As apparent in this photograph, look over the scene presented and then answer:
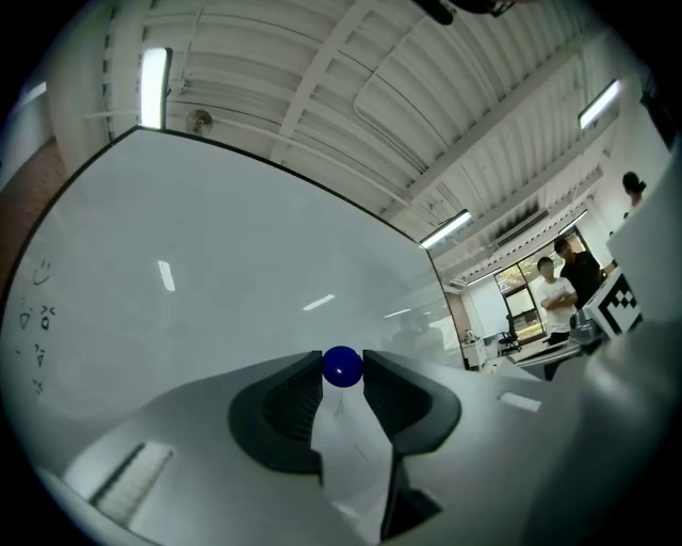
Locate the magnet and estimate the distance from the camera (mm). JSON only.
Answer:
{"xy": [341, 366], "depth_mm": 91}

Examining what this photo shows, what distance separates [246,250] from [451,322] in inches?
29.89

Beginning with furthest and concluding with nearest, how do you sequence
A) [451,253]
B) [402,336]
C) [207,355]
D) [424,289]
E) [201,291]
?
[451,253] > [424,289] > [402,336] > [201,291] > [207,355]

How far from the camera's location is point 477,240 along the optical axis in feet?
9.683

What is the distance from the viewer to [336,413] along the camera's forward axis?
187 mm

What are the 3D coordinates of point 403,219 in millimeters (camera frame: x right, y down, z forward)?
(942, -804, 2260)

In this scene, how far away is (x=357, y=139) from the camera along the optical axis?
1.235m

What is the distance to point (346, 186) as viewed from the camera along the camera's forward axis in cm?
170.8

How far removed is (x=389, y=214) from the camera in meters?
2.059

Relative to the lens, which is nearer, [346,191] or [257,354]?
[257,354]

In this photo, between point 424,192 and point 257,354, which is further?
point 424,192

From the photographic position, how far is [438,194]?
73.96 inches

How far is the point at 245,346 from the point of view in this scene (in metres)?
0.166

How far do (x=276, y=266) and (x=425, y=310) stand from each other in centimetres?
46.5

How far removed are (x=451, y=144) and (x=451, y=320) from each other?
187.5 cm

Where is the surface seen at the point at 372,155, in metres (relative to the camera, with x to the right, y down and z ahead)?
(0.320, -1.182, 1.391)

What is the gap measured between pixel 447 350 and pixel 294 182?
0.696m

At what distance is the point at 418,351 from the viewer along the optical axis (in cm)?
36.3
